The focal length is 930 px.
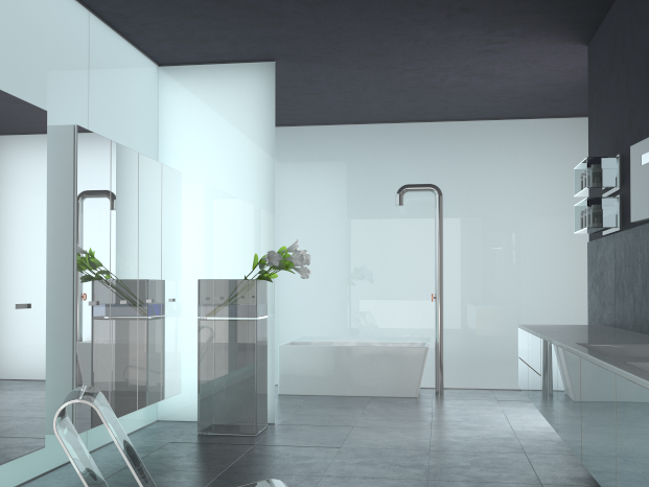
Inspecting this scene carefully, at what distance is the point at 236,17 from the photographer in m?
8.17

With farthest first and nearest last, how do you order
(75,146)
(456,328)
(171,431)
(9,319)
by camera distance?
(456,328), (171,431), (75,146), (9,319)

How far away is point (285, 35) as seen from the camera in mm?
8760

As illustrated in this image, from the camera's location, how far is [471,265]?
43.1ft

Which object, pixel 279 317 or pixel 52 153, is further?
pixel 279 317

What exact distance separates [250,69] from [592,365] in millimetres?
6192

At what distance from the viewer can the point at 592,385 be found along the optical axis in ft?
14.4

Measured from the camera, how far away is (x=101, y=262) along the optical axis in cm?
700

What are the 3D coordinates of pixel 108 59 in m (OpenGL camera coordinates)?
(-1.96, 1.67, -8.32)

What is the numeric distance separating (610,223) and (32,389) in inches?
185

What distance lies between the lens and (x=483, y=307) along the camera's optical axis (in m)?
13.1

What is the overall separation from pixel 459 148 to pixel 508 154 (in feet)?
2.23

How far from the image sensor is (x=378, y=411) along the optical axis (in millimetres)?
10630

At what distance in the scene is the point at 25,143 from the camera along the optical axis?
571 centimetres

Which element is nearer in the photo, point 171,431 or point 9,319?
point 9,319

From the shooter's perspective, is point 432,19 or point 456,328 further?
point 456,328

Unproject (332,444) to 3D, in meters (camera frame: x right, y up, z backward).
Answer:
(0.07, -1.81, -8.30)

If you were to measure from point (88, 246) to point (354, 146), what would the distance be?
718 centimetres

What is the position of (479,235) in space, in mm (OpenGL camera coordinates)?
(2160, 107, -13151)

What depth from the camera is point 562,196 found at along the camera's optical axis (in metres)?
13.0

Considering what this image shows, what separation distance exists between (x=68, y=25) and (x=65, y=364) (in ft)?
9.16

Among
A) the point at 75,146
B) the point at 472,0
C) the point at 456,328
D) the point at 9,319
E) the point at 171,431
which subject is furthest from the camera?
the point at 456,328

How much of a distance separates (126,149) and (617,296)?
4188 millimetres
